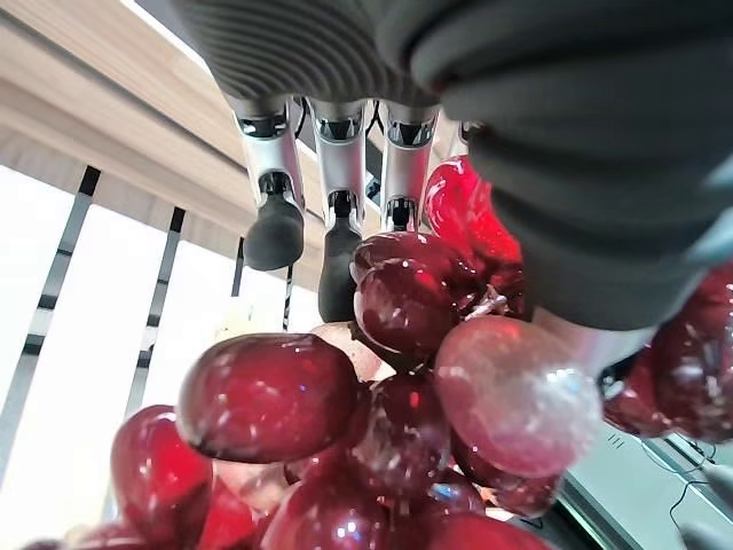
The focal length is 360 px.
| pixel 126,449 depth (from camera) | 0.074 m |
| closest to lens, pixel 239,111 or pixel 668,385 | pixel 668,385 |
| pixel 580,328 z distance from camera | 0.067 m |
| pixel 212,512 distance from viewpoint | 0.075 m |
